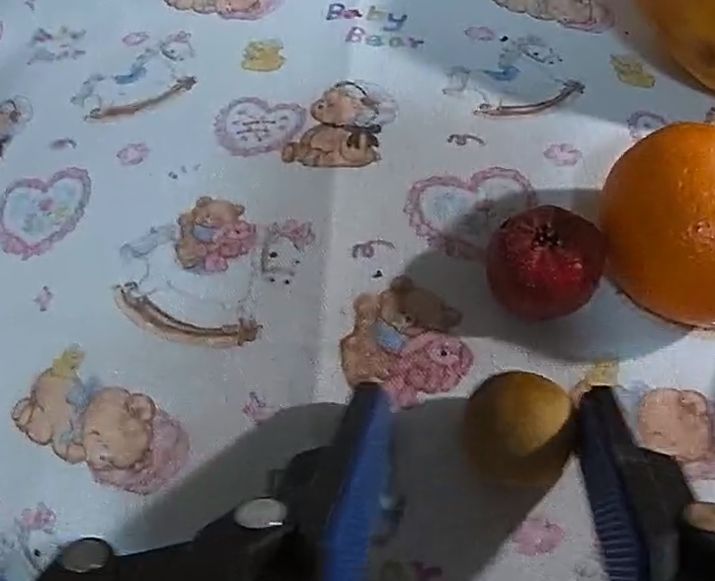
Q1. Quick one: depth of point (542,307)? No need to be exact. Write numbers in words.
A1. one hundred thirty-three millimetres

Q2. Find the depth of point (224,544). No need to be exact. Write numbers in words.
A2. seventy-seven millimetres

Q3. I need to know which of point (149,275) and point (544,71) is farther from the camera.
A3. point (544,71)

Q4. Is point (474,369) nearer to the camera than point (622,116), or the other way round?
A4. point (474,369)

